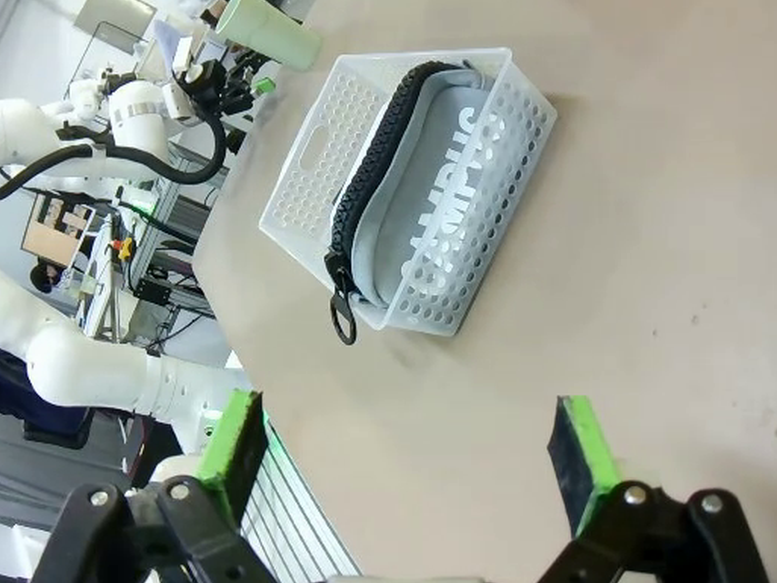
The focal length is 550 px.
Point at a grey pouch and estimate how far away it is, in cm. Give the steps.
Pixel: (382, 206)
Endpoints: (332, 321), (451, 66)
Span in pixels = √((451 - 332)² + (321 - 66)²) = 281 px
Physical span ≈ 21.5 cm
Distance = focal length · physical span / span in pixels = 550 · 21.5 / 281 = 42.1 cm
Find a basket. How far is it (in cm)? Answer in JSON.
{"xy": [497, 149], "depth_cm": 37.5}
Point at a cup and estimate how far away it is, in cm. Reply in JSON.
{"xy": [250, 21], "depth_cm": 79.6}
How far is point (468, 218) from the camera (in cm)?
38.1
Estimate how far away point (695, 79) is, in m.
0.31
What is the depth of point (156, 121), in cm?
94.0
